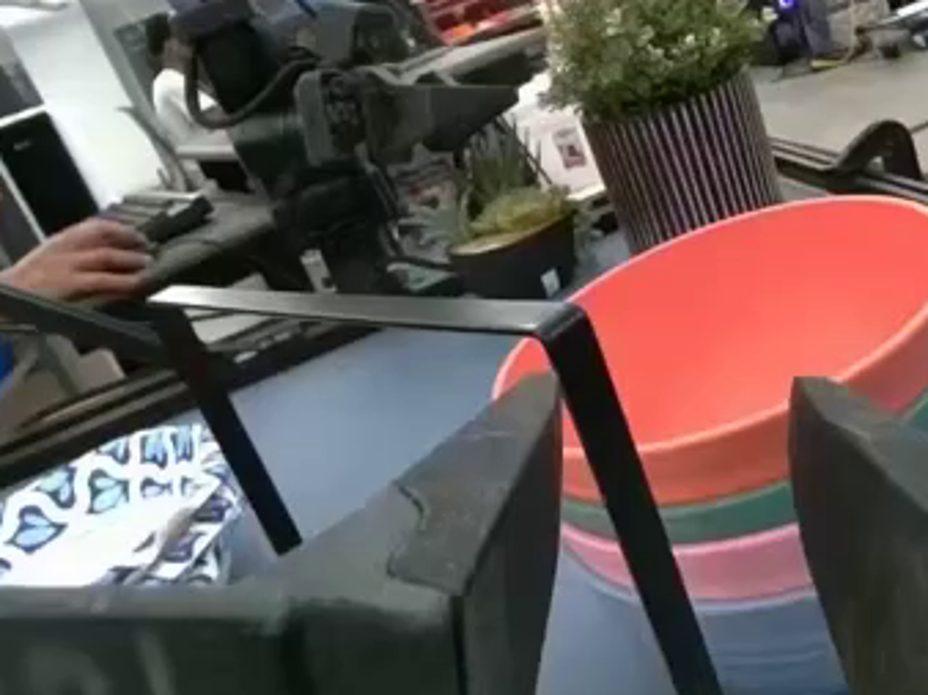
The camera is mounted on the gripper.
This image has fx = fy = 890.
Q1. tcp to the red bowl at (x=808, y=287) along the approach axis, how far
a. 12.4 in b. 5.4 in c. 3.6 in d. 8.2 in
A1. d

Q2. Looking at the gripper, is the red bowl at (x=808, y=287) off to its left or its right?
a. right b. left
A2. a

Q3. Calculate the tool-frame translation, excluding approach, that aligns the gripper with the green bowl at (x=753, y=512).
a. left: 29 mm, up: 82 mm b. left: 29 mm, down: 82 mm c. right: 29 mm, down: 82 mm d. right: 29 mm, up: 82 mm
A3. c

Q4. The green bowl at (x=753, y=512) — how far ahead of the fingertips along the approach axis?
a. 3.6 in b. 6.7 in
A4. a

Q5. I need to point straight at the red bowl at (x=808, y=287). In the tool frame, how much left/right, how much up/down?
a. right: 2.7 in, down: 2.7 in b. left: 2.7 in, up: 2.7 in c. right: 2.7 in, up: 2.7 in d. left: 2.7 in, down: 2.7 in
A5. a

